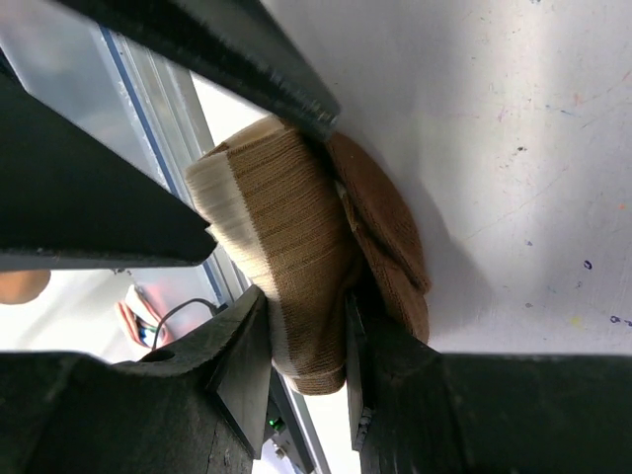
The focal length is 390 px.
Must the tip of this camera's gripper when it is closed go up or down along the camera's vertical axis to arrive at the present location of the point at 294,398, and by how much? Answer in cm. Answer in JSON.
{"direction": "down", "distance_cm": 11.5}

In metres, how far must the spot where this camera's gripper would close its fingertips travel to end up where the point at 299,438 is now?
0.275

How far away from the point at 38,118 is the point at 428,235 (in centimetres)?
10.7

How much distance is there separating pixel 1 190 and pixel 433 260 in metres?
0.110

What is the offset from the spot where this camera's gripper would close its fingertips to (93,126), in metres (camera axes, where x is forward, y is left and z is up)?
(0.206, 0.208, 0.118)

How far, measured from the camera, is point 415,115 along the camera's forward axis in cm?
10.3

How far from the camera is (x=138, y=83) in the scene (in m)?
0.229

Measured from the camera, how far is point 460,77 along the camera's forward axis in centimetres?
8.9

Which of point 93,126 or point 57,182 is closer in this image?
point 57,182

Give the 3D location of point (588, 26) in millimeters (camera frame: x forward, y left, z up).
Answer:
(68, -47, 37)

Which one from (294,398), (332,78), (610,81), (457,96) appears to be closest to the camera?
(610,81)

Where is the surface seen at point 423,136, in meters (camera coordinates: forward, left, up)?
(0.104, -0.027, 0.026)

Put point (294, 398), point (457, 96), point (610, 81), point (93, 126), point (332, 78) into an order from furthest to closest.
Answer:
point (93, 126), point (294, 398), point (332, 78), point (457, 96), point (610, 81)

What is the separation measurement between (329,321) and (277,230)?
3.1 centimetres

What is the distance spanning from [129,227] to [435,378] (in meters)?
0.077

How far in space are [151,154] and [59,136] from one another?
0.631ft

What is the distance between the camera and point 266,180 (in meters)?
0.110

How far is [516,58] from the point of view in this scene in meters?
0.078

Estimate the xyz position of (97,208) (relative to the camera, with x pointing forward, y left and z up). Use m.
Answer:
(0.084, 0.050, 0.006)

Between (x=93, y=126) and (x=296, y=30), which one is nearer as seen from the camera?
(x=296, y=30)

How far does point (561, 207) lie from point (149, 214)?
0.315 ft

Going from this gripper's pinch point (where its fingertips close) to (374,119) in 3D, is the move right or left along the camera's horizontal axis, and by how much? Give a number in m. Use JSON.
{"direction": "right", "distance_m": 0.020}

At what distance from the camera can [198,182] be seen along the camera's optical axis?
0.366ft

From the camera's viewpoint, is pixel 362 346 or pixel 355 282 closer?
pixel 362 346

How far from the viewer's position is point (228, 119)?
0.177 metres

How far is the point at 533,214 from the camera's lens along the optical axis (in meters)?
0.092

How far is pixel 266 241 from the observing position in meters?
0.111
